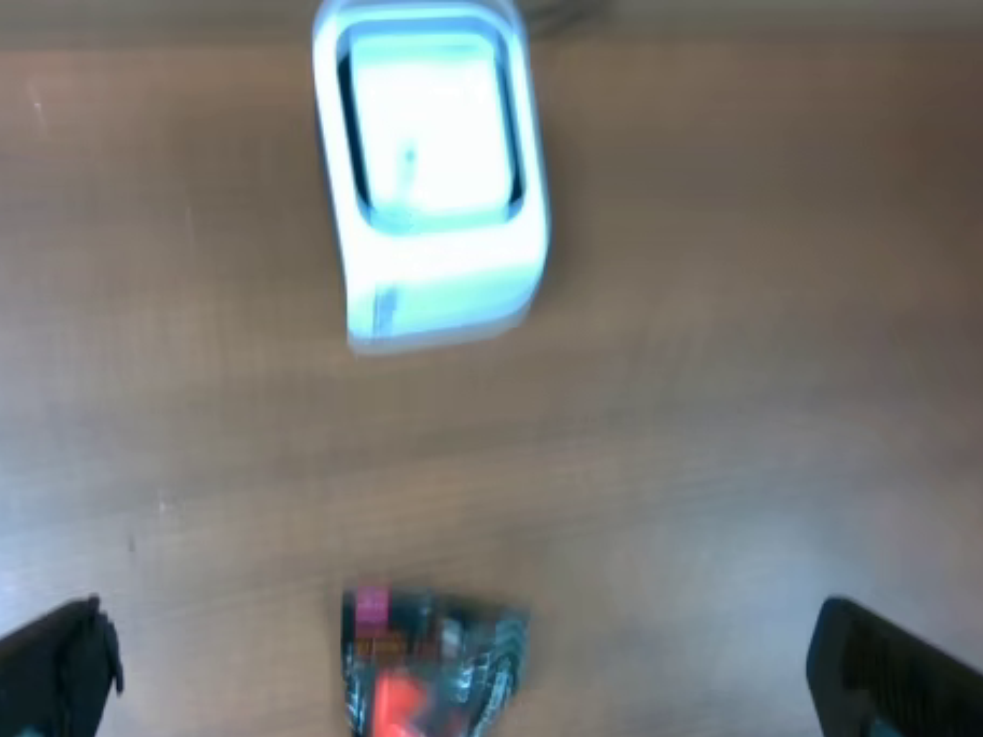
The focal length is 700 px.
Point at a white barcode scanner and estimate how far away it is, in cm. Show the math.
Location: (421, 61)
Edges: (328, 179), (540, 152)
Apparent size = sqrt((540 - 328)**2 + (179 - 152)**2) = 214 px
Actual size ~ 9.1 cm
Distance from the camera = focal length * actual size / apparent size = 700 * 9.1 / 214 = 29.8 cm
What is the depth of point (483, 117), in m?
0.295
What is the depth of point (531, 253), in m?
0.304
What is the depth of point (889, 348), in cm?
40.0
